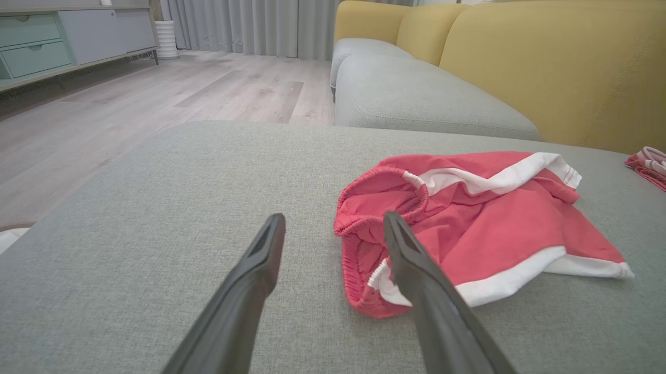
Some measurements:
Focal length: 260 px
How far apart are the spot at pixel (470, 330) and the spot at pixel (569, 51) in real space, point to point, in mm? I get 1009 mm.
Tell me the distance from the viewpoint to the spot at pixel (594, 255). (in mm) About 225 mm.
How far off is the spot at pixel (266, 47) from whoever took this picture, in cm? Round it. Estimated at 345 cm.
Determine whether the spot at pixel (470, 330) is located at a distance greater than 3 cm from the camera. Yes
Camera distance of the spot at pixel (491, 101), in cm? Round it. That's 83 cm.
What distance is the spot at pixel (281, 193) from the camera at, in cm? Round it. The depth is 28 cm.
